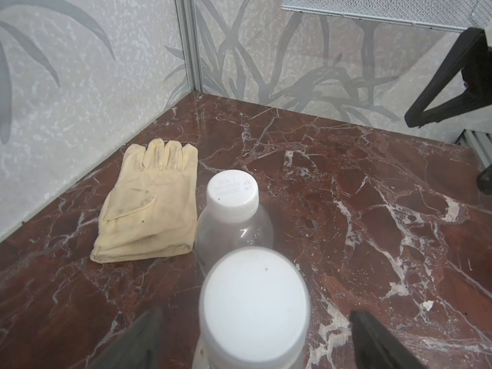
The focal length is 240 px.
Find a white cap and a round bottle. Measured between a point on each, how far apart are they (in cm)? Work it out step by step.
White cap: pixel (254, 299), depth ≈ 8.2 cm
Round bottle: pixel (233, 221), depth ≈ 17.5 cm
Offset in the image plane ≈ 2.0 cm
Depth offset = 17.5 − 8.2 = 9.3 cm
Total distance = √(offset in the image plane² + depth offset²) = √(2.0² + 9.3²) = 9.5 cm
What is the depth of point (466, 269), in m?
0.322
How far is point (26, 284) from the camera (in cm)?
28.8
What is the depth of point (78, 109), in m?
0.425
